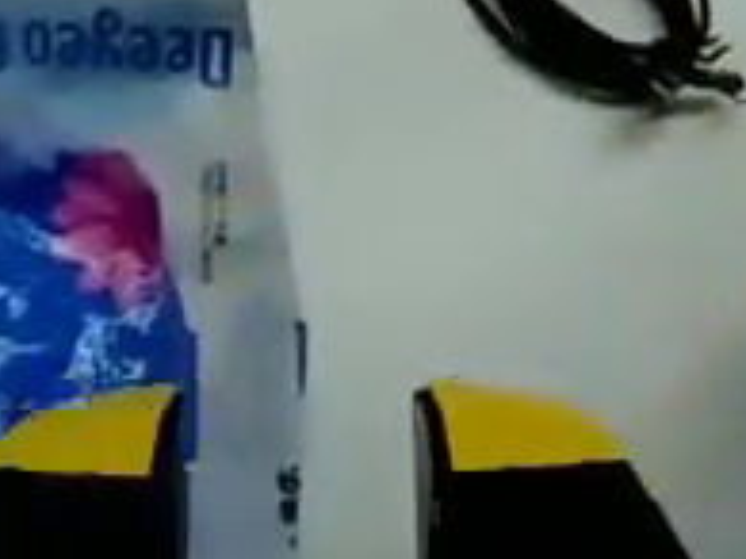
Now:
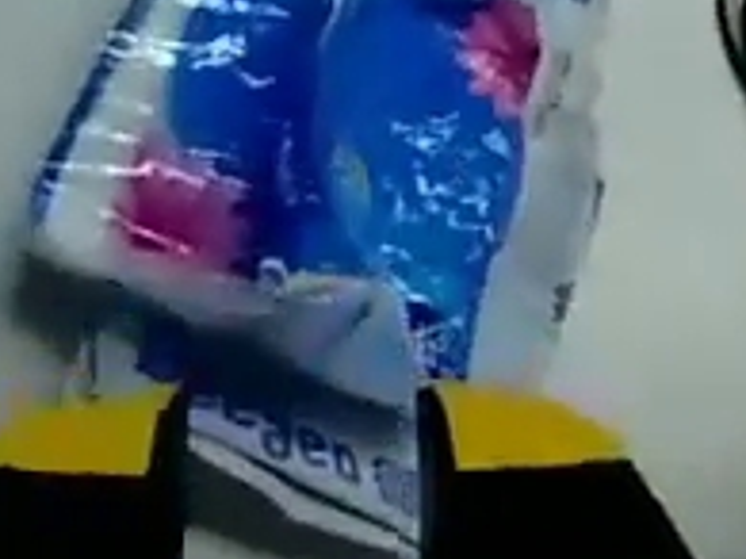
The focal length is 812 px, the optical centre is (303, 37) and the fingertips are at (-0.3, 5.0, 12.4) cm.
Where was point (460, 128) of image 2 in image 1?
[84, 337]
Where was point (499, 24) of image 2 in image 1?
[95, 184]
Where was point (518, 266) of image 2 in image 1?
[220, 469]
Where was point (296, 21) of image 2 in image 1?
out of view
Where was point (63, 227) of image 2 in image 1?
out of view
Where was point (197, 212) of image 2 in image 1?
out of view
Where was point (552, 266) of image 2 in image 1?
[269, 447]
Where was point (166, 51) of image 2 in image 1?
out of view
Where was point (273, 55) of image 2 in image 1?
out of view
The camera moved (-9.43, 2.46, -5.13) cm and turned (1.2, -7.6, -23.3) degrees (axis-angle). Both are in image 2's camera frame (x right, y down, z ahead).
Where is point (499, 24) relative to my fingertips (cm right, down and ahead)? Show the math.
Same point in image 1: (95, 184)
Lens distortion: small
Corrected for the turn = (95, 184) rotated by (-1.2, 7.6, 23.3) degrees = (160, 126)
Disparity in x = 160 − 499 = -339 px
Pixels from centre = 160 − 303 = -143 px
Depth = (focal length × move right − pixels from centre × move ahead) / disparity = (812 × (-9.43) − (-143) × (-5.13)) / (-339) = (-7657.16 − 733.59) / (-339) = -8390.75 / (-339) = 24.8 cm
Right of the camera = (x − centre x) × depth / focal length = (499 − 303) × 24.8 / 812 = 6.0 cm
Down from the camera = (y − centre y) × depth / focal length = (24 − 37) × 24.8 / 812 = -0.4 cm
From the fingertips = (right, down, depth) − fingertips = (6.0, -0.4, 24.8) − (-0.3, 5.0, 12.4) = (6.3, -5.4, 12.4) cm
Between the fingers? no
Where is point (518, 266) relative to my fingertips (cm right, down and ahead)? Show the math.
Same point in image 1: (220, 469)
Lens distortion: too large to triangulate
Estimated depth ≈ 21.2 cm
Right of the camera ≈ 5.9 cm
Down from the camera ≈ 6.3 cm
From the fingertips = (right, down, depth) − fingertips = (5.9, 6.3, 21.2) − (-0.3, 5.0, 12.4) = (6.2, 1.3, 8.8) cm
Between the fingers? no
